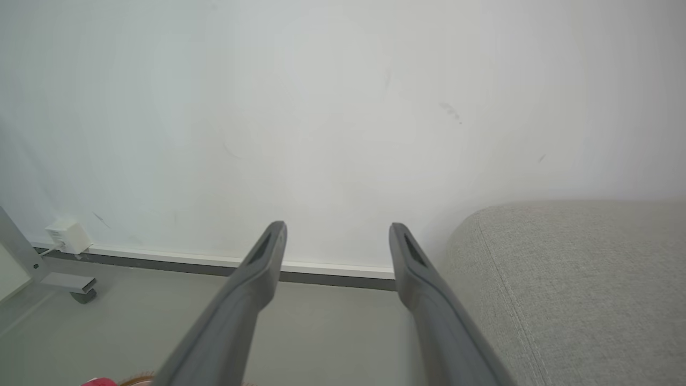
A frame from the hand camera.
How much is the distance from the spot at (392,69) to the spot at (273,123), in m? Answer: Around 0.231 m.
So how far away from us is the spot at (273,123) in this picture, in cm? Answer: I'd say 49.0 cm.
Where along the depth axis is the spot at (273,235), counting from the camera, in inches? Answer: It's 3.8 in away.
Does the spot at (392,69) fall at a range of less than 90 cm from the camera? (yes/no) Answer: yes
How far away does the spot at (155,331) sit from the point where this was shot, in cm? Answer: Close to 61.1 cm.
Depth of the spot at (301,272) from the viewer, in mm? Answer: Roughly 672 mm from the viewpoint.
